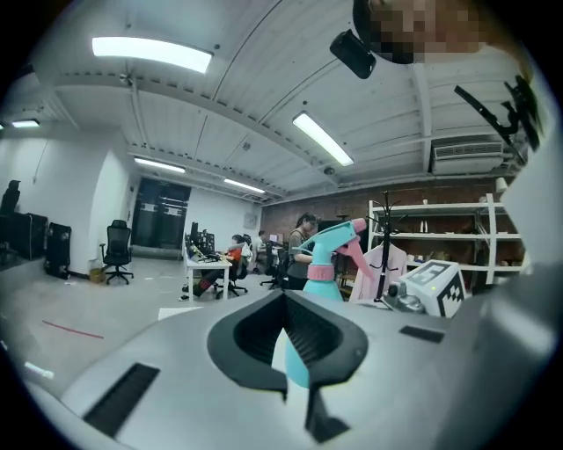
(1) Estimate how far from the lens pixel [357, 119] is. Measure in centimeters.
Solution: 136.9 cm
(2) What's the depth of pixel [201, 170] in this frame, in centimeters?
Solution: 296.1 cm
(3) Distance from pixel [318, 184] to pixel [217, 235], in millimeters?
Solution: 4024 mm
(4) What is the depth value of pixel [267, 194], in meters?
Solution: 4.884 m
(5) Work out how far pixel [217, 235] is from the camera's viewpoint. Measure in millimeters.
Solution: 4821 mm
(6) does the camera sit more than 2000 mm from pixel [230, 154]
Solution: yes
